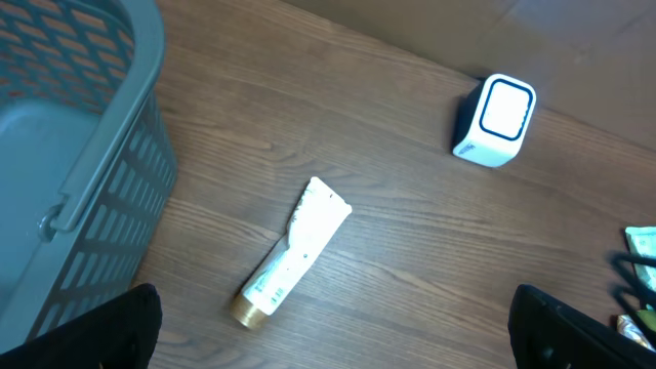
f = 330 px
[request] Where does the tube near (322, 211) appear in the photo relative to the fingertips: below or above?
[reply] above
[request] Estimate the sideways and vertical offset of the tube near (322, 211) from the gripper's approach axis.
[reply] left: 1 cm / down: 16 cm
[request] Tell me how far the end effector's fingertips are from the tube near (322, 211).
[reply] approx. 37 cm
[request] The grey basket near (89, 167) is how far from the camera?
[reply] approx. 19 cm
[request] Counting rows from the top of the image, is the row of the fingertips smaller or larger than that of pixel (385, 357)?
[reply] smaller
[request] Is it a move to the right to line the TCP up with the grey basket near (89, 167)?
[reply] nope
